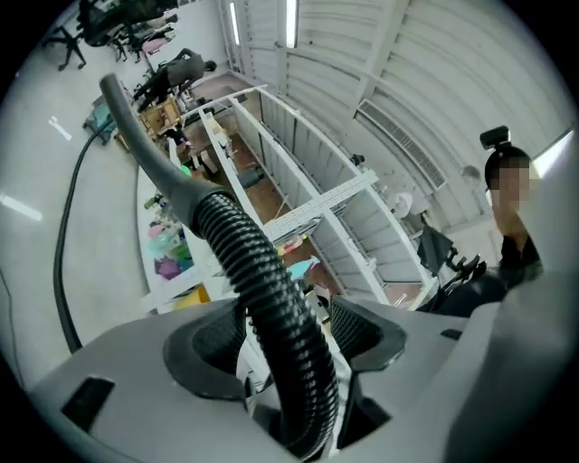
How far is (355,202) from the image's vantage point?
1.163 m

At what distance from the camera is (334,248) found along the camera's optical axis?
1.078 m

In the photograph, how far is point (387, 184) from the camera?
55.80 inches

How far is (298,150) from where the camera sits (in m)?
1.559

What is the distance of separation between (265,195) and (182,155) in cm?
100.5

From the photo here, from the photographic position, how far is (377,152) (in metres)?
1.322

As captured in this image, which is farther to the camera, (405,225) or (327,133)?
(327,133)

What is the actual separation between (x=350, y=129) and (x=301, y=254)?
1.703 m

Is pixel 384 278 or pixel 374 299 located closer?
pixel 374 299

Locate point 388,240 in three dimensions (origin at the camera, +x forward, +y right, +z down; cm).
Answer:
(100.6, 82.3, 8.5)

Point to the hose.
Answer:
[258, 272]

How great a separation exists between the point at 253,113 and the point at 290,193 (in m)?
2.161

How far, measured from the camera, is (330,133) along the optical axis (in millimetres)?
2015

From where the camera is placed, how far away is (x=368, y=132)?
1270 millimetres

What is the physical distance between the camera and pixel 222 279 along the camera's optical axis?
833mm

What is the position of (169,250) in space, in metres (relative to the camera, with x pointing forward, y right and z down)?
(0.955, -1.046, 0.174)

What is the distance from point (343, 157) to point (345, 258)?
2.660 feet

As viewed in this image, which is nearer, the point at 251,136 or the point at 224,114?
the point at 251,136
